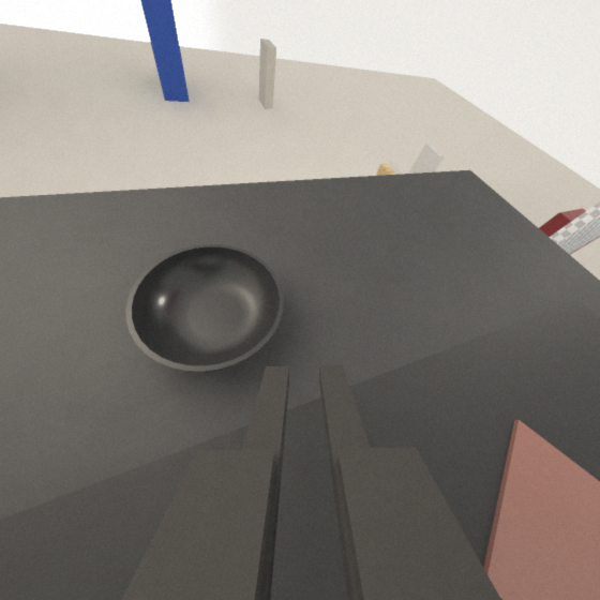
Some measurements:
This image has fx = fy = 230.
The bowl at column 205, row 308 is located 4 in from the end effector's fingertips.
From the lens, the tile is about 6 in away.
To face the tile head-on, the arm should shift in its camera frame down.
